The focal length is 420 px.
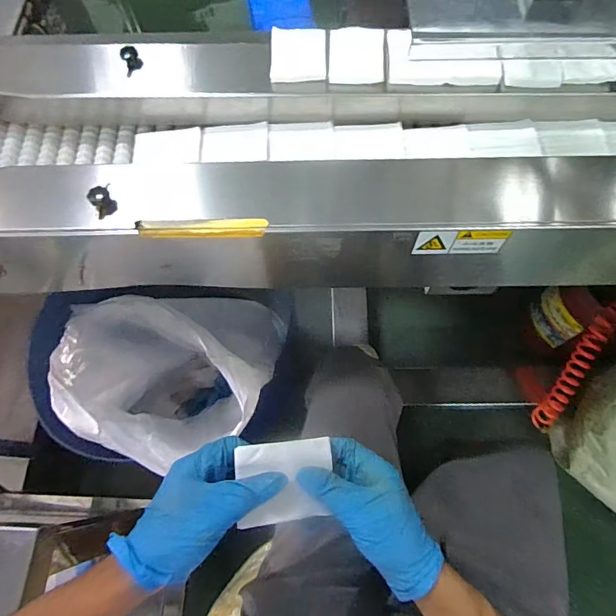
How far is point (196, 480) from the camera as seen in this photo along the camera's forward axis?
0.36 metres

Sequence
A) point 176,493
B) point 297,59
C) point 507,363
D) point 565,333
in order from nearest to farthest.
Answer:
point 176,493 → point 297,59 → point 565,333 → point 507,363

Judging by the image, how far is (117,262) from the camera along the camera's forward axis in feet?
2.44

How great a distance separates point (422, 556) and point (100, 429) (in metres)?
0.45

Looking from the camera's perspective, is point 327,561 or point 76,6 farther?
point 76,6

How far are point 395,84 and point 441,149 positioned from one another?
4.11 inches

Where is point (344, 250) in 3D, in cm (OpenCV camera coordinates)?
(10.2, -16.2, 118.4)

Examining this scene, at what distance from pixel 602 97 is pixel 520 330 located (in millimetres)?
816

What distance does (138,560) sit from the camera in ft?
1.05

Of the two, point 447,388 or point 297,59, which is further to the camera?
point 447,388

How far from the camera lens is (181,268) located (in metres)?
0.74

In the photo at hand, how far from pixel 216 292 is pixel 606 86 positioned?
76.1 cm

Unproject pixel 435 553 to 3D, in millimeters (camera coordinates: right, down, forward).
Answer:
(113, 219, 376)

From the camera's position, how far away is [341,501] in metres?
0.38

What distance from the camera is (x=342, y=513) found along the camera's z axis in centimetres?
37.5

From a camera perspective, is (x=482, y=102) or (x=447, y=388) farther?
(x=447, y=388)

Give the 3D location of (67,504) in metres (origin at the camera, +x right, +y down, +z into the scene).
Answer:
(-0.513, 0.420, 0.901)

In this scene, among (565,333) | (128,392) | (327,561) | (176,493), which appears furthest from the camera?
(565,333)

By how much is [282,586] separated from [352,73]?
64.7 centimetres

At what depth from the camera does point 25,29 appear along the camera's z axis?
0.71 meters

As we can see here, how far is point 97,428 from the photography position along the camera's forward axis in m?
0.58

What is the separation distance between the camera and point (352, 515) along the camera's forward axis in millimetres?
375

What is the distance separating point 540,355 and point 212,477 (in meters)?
1.15
